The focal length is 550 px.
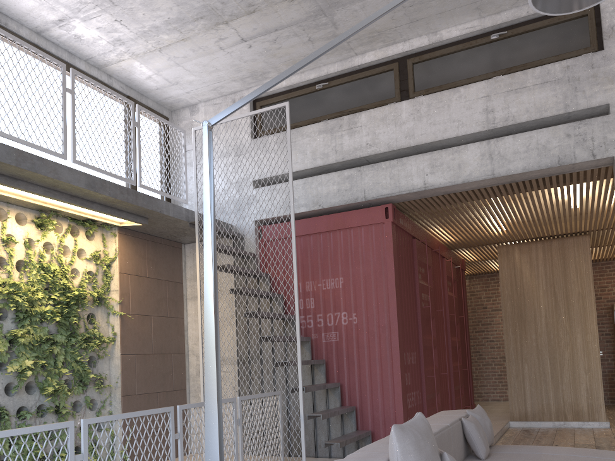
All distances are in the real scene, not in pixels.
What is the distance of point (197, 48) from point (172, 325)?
11.5 ft

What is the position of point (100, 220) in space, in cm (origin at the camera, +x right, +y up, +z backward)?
(-239, 11, -651)

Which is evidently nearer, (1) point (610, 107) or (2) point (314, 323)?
(1) point (610, 107)

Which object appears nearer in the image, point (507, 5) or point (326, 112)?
point (507, 5)

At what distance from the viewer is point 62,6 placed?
6235 millimetres

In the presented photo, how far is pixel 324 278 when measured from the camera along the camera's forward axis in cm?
715

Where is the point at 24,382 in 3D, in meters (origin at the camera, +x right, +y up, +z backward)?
(-2.93, -1.56, -5.58)

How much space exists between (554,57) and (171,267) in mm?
5333

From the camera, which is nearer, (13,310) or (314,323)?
(13,310)

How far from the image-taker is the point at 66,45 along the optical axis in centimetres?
691

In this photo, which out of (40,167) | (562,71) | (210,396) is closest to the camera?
(210,396)

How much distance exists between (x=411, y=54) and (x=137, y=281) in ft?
14.5

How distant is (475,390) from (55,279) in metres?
10.5

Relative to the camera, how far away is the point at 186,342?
7.75 meters

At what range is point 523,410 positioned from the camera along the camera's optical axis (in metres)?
9.17

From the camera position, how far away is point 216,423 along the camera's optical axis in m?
2.93

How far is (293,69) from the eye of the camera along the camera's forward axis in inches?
127

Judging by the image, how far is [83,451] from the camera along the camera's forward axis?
3.45 meters

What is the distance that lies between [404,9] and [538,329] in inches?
226

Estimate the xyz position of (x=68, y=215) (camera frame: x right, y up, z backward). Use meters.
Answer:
(-2.71, 0.16, -6.40)

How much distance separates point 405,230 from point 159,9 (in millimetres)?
3859

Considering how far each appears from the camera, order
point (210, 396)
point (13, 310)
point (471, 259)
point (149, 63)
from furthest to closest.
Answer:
point (471, 259), point (149, 63), point (13, 310), point (210, 396)

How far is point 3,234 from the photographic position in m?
5.73
